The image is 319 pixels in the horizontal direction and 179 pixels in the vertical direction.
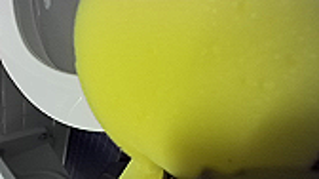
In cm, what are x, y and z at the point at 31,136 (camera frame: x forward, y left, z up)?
(88.3, 66.3, -24.2)

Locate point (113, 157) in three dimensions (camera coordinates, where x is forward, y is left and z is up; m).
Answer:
(0.908, 0.230, -0.362)

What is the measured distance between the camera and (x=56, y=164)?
91.7 cm

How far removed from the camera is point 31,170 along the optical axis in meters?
0.845

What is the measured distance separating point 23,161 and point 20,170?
0.051 m

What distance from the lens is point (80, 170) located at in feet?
3.628

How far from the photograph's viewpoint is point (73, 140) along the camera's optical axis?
3.543ft

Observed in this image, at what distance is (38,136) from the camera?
91.9cm

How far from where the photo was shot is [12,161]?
83.9 cm

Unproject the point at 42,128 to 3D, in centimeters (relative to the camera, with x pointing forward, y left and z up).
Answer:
(93.9, 63.9, -21.3)

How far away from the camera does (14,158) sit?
84.8cm

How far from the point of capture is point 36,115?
0.895 meters

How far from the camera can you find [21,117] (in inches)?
32.64
